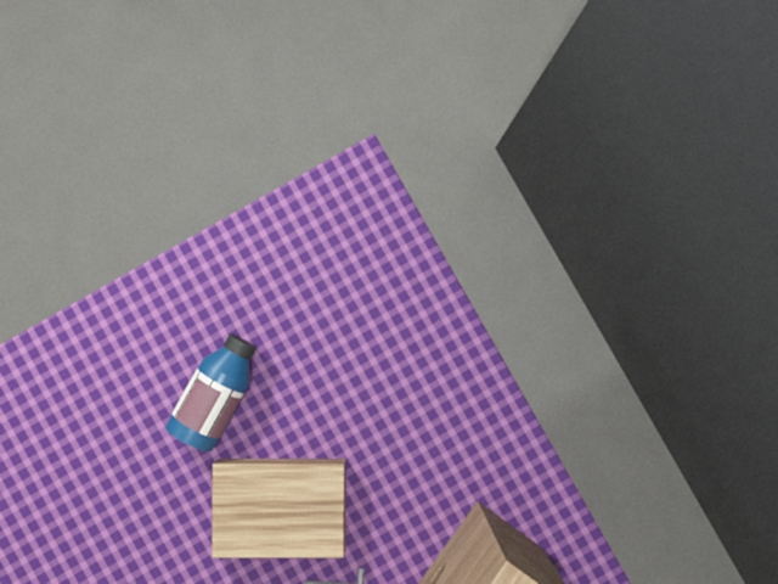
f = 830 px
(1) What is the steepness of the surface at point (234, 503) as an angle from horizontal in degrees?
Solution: 0 deg
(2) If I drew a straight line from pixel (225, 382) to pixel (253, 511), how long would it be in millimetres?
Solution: 129 millimeters
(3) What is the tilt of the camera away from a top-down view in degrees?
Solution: 2 deg
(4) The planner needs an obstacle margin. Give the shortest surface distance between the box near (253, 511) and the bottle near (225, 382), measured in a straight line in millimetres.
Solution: 12 millimeters
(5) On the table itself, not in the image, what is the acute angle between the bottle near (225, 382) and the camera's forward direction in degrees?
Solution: 28 deg
